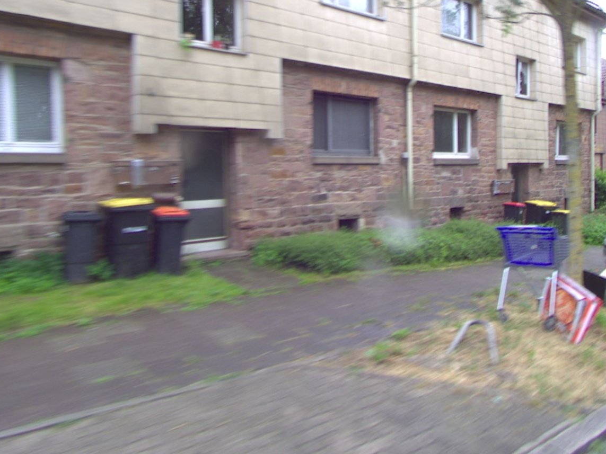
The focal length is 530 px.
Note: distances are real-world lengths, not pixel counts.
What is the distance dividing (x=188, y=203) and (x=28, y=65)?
9.36 feet

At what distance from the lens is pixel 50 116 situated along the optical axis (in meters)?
7.34

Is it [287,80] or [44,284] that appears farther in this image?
[287,80]

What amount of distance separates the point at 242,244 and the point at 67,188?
9.29 ft

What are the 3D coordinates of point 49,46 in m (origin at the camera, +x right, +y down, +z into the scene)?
(-3.27, -2.24, 6.81)

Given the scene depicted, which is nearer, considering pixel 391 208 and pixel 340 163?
pixel 340 163

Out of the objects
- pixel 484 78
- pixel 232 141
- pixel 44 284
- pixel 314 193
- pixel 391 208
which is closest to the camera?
pixel 44 284

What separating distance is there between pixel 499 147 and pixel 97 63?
33.0ft

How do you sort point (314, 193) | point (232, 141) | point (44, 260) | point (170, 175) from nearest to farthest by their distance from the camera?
point (44, 260)
point (170, 175)
point (232, 141)
point (314, 193)

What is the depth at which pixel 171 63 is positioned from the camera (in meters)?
7.67

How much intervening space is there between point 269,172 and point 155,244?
2401 mm

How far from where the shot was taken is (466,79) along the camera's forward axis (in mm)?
12134

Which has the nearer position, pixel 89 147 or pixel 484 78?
pixel 89 147

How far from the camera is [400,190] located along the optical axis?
11188 millimetres

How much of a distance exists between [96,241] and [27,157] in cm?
136

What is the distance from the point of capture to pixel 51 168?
696 cm

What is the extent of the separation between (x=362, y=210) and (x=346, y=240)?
5.83ft

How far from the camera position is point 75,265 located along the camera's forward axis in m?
6.79

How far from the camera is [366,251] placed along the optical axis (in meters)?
8.53

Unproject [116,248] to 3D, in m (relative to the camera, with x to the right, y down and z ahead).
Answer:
(-2.41, 0.26, 6.99)

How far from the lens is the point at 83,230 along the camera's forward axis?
680 centimetres

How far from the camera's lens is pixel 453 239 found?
9.92 metres

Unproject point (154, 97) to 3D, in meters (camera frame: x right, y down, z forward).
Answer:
(-2.12, -1.80, 7.55)
